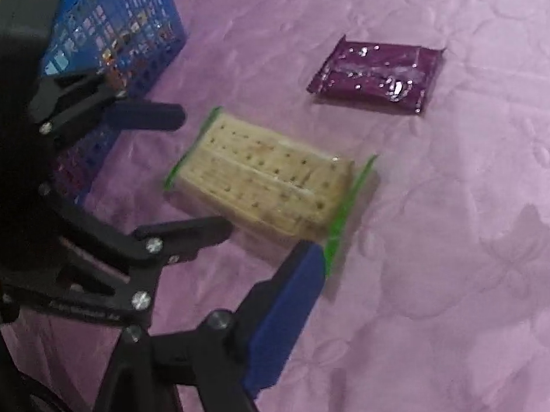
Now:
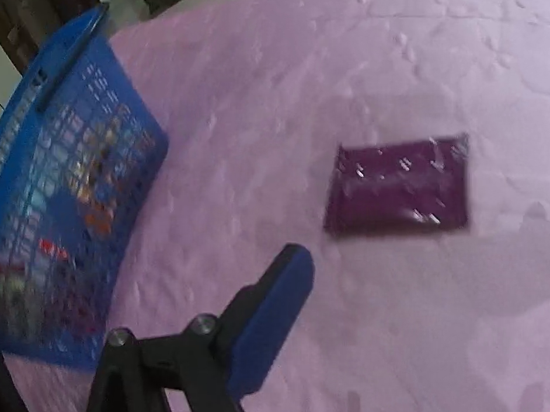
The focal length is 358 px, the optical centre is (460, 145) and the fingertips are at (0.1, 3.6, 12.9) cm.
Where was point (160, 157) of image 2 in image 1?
[176, 50]
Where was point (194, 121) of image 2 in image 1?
[213, 25]
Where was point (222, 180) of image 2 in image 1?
[231, 62]
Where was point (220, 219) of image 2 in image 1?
[224, 88]
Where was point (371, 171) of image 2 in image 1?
[357, 58]
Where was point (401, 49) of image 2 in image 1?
out of view
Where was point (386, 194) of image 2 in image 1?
[368, 77]
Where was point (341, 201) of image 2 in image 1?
[330, 76]
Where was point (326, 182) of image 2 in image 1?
[319, 63]
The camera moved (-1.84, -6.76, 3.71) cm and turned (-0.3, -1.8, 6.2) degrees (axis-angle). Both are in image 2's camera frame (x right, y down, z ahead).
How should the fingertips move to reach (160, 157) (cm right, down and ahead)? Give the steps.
In image 1: (176, 50)
Lens distortion: too large to triangulate
Depth by eye ≈ 19.7 cm
Right of the camera ≈ -22.4 cm
Down from the camera ≈ 0.9 cm
From the fingertips = (right, down, depth) − fingertips = (-22.4, 0.9, 19.7) − (0.1, 3.6, 12.9) = (-22.5, -2.7, 6.8) cm
Is that point where the fingertips would close? no
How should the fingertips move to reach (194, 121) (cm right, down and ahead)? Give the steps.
In image 1: (213, 25)
Lens distortion: too large to triangulate
Depth by eye ≈ 22.3 cm
Right of the camera ≈ -20.8 cm
Down from the camera ≈ -1.9 cm
From the fingertips = (right, down, depth) − fingertips = (-20.8, -1.9, 22.3) − (0.1, 3.6, 12.9) = (-20.9, -5.5, 9.4) cm
Is that point where the fingertips would close? no
